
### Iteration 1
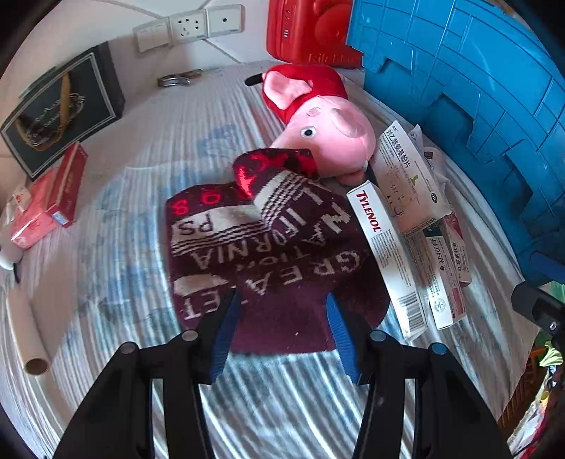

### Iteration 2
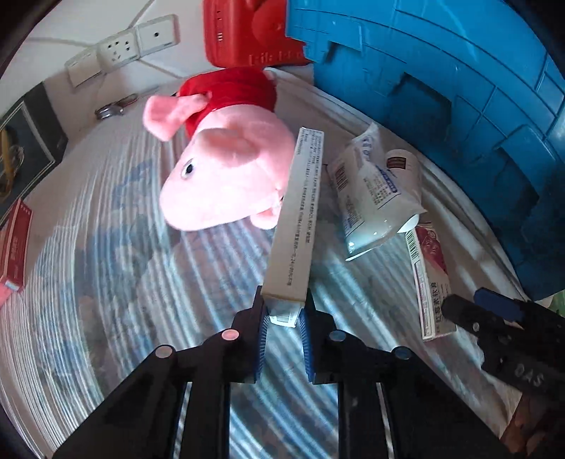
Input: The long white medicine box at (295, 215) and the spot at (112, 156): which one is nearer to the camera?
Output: The long white medicine box at (295, 215)
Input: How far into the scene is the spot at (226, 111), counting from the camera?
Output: Approx. 138 mm
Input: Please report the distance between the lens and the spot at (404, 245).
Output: Approx. 176 mm
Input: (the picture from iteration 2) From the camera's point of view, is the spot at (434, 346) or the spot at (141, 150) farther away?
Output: The spot at (141, 150)
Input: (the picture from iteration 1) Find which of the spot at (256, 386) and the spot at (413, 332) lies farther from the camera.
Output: The spot at (256, 386)
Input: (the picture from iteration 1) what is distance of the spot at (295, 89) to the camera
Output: Approx. 185 mm
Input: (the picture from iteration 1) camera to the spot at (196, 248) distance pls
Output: Approx. 161 mm
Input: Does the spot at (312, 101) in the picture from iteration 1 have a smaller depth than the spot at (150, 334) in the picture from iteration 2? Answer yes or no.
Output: No
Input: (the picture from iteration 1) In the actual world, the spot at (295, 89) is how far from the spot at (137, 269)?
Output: Approx. 233 mm
